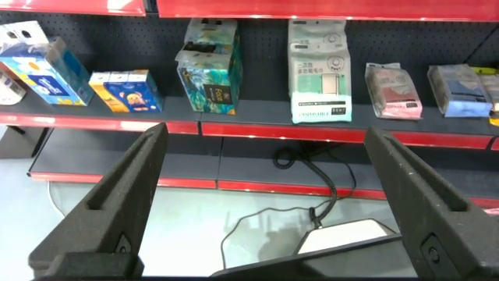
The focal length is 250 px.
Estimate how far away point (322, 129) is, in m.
0.734
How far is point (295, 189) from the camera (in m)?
1.068
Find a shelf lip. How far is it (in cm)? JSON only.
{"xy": [418, 139], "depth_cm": 74.7}
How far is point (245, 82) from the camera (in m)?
0.843
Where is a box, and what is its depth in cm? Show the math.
Position in the image: (125, 89)
Edge pixels: (95, 90), (157, 90)
Size in pixels = 157 - 95 = 62 px
Physical size ≈ 16.2 cm
Distance = focal length · physical size / size in pixels = 250 · 16.2 / 62 = 65.3 cm
